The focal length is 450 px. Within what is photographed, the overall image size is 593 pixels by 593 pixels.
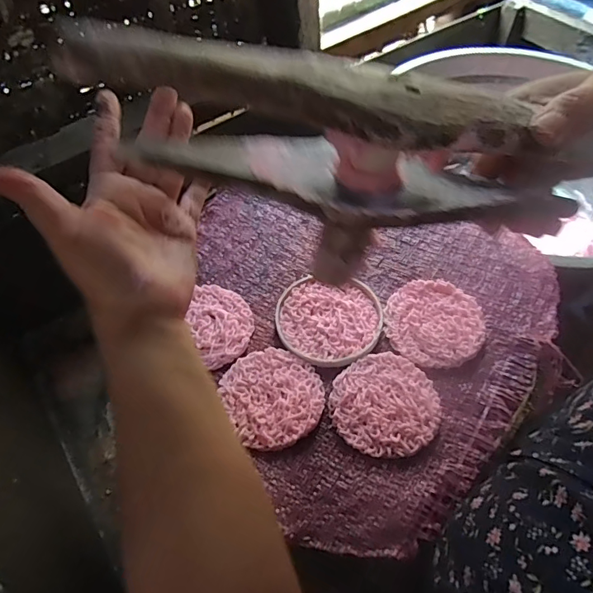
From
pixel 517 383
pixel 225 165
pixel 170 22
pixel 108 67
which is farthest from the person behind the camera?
pixel 170 22

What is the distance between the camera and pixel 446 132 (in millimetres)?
206

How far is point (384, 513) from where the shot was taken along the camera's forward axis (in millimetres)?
290

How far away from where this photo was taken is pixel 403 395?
0.33 meters

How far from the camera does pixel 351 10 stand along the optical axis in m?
0.75

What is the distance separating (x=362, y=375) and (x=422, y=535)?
11.4 centimetres

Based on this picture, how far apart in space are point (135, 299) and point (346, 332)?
18.0cm

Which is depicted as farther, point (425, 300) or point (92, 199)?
point (425, 300)

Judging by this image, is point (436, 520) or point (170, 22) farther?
point (170, 22)

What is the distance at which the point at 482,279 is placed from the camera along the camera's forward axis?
1.292ft

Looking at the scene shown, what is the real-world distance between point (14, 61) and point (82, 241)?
0.49m

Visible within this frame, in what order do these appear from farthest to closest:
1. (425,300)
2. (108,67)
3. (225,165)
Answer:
(425,300) → (225,165) → (108,67)

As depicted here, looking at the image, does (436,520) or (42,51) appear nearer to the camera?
(436,520)

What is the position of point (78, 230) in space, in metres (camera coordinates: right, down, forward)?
(-0.116, -0.035, 0.234)

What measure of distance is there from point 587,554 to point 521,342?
185mm

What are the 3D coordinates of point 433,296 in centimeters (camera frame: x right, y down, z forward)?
(11.7, 0.0, 38.4)

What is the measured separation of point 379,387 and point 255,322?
0.384 ft

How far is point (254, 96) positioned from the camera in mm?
203

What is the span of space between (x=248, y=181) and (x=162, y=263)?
7.6 cm

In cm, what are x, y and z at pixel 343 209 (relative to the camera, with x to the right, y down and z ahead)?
(2.4, -4.6, 23.3)

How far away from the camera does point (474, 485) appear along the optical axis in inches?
11.70

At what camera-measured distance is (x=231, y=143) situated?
0.25 metres

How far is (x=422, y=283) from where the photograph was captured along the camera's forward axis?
0.39 m
